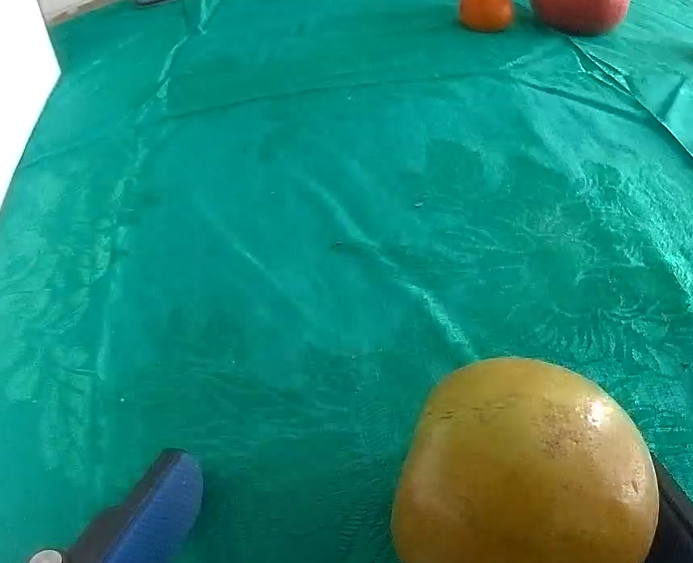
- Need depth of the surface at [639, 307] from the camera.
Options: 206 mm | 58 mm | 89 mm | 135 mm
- 135 mm
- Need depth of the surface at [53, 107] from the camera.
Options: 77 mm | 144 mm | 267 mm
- 267 mm
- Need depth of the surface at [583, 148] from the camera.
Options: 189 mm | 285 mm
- 189 mm
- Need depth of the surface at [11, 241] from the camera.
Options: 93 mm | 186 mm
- 186 mm
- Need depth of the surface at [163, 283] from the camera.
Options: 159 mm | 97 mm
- 159 mm
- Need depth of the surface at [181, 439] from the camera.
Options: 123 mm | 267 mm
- 123 mm
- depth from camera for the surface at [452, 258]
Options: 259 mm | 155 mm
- 155 mm
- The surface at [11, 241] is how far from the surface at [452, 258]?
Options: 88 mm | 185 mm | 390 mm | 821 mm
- 185 mm
